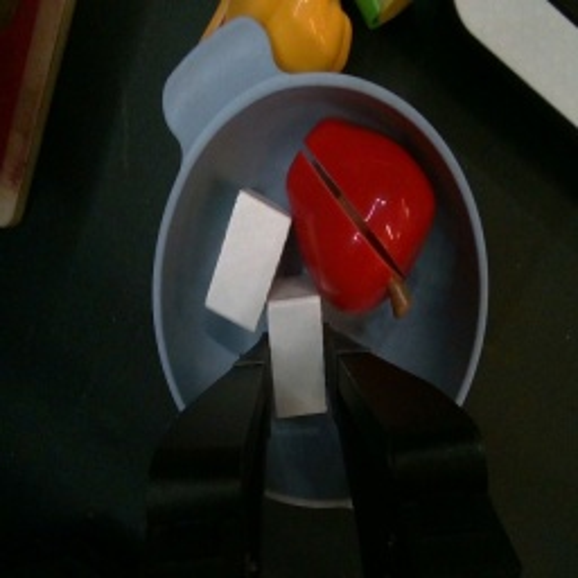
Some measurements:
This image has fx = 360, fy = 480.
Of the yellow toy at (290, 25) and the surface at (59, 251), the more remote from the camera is the surface at (59, 251).
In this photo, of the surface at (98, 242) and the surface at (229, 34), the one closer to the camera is the surface at (229, 34).
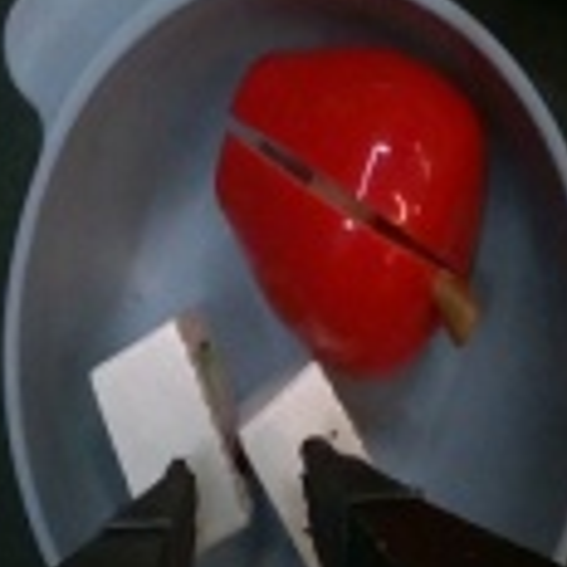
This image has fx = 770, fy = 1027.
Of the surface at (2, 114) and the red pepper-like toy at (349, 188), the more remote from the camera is the surface at (2, 114).
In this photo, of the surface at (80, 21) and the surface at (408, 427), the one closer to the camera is the surface at (80, 21).
